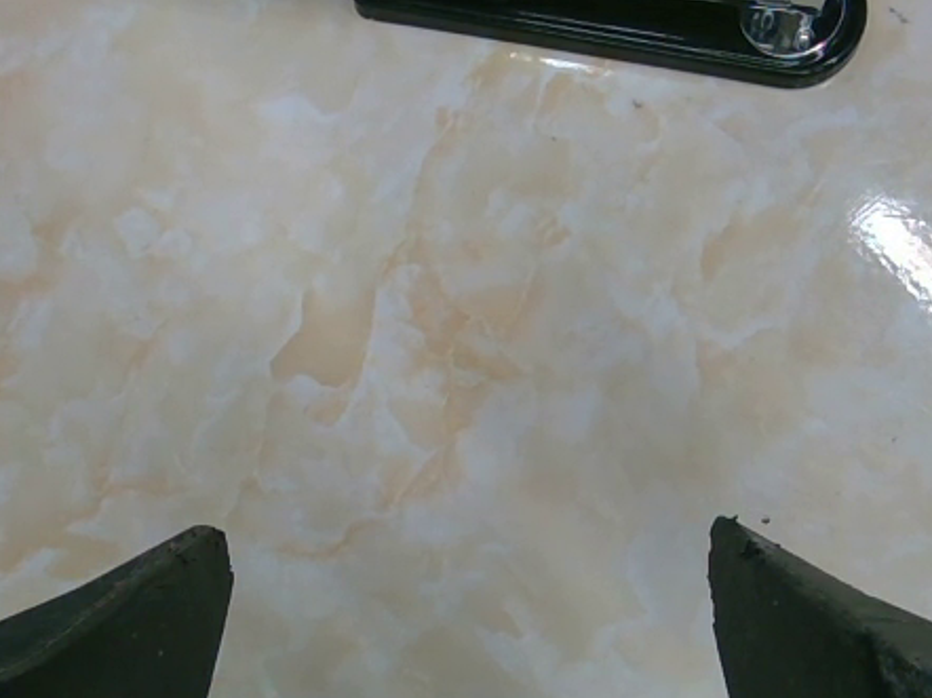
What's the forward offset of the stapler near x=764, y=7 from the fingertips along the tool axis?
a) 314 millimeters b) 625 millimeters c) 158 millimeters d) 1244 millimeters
c
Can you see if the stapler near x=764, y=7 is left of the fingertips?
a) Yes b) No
b
